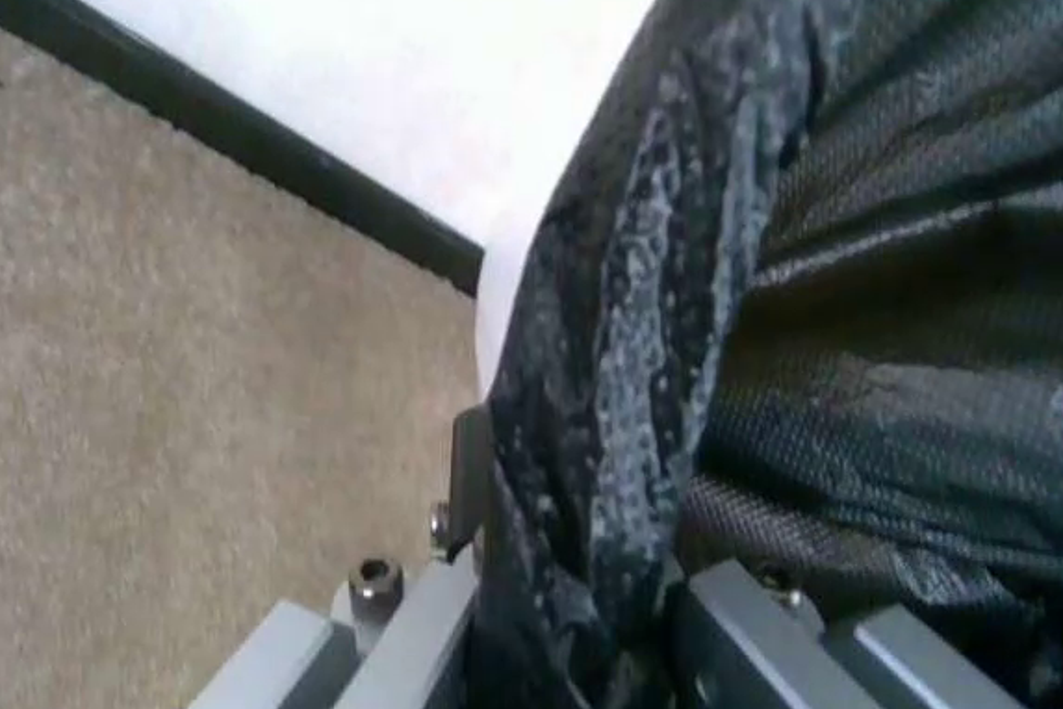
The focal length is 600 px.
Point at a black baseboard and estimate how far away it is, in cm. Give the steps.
Location: (290, 160)
Edge pixels: (177, 125), (204, 78)
Span in the image = sqrt((204 - 177)^2 + (125 - 78)^2) = 54 px
Physical span: about 4.1 cm
Distance = focal length * physical span / span in the image = 600 * 4.1 / 54 = 45.6 cm
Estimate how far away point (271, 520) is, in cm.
45.2
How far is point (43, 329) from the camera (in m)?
0.38
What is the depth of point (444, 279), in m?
0.59
